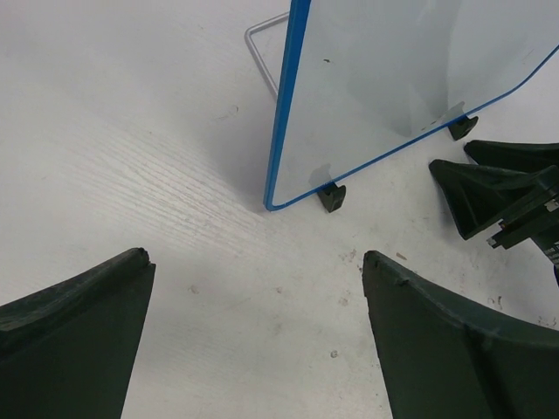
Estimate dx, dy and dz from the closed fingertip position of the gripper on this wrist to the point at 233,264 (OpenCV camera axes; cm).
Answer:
(-2.8, 2.7, 16.2)

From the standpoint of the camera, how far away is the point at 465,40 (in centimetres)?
24.0

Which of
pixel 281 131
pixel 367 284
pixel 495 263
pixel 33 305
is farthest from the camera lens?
pixel 495 263

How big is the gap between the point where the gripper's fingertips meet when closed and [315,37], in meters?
0.09

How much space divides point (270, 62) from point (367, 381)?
298 millimetres

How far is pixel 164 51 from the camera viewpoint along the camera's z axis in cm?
30.4

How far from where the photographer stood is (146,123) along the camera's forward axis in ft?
0.97

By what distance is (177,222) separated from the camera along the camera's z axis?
0.982ft

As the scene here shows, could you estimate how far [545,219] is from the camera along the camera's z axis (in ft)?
0.92

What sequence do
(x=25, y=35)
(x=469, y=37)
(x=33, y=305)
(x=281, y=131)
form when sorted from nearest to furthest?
(x=33, y=305)
(x=281, y=131)
(x=469, y=37)
(x=25, y=35)

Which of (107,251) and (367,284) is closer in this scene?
(367,284)

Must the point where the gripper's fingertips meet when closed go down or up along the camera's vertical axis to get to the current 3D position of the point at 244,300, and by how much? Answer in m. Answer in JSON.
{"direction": "down", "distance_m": 0.057}

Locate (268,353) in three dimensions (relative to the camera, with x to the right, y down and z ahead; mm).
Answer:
(-9, 121, 315)

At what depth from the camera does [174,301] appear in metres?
0.29

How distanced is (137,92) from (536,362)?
0.31 metres

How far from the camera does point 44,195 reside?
0.889 feet

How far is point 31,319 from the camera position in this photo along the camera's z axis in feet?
0.25

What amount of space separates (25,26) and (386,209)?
33.1 centimetres

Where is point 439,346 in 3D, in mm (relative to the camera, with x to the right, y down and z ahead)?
(35, 30, 82)

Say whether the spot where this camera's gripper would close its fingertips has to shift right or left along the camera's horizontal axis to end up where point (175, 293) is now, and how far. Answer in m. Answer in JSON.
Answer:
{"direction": "left", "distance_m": 0.072}

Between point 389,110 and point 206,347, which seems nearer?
point 389,110

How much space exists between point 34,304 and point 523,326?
0.355 feet

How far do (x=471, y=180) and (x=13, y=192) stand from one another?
0.37 metres

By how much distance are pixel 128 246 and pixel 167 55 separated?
0.16 metres

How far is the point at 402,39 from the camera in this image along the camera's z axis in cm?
19.7

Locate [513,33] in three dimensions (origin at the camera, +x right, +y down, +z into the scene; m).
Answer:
(0.166, -0.125, 0.273)
